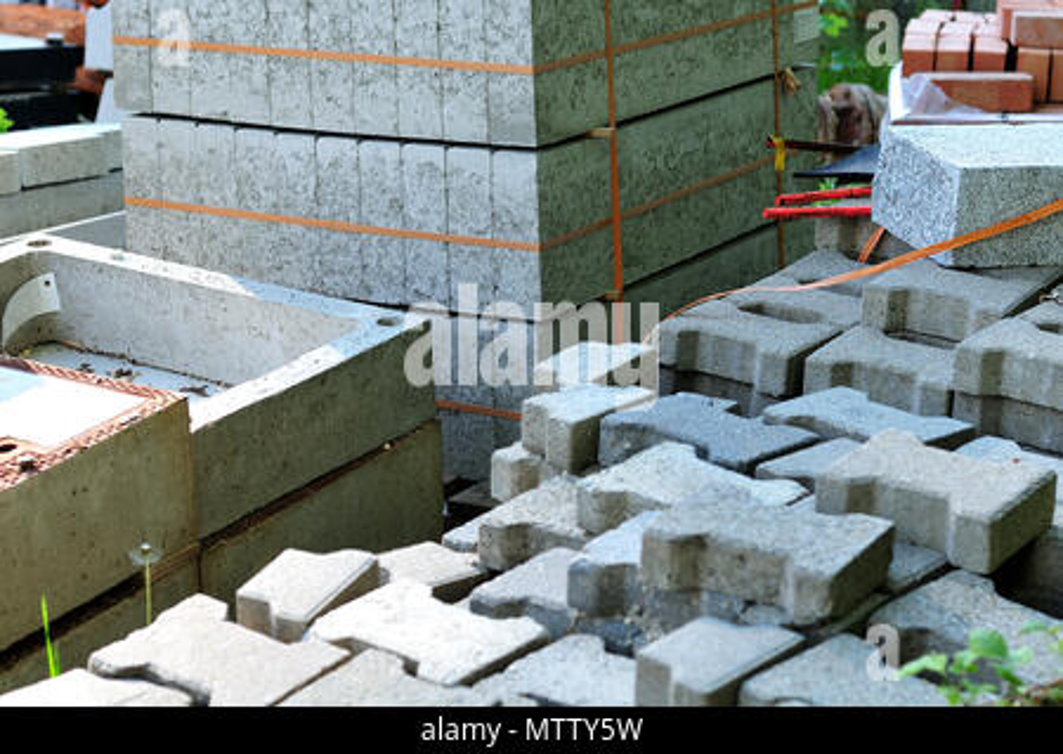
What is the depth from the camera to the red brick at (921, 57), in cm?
774.8
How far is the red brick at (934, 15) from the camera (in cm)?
854.7
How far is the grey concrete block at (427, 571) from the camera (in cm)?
505.1
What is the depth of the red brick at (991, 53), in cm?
759.4
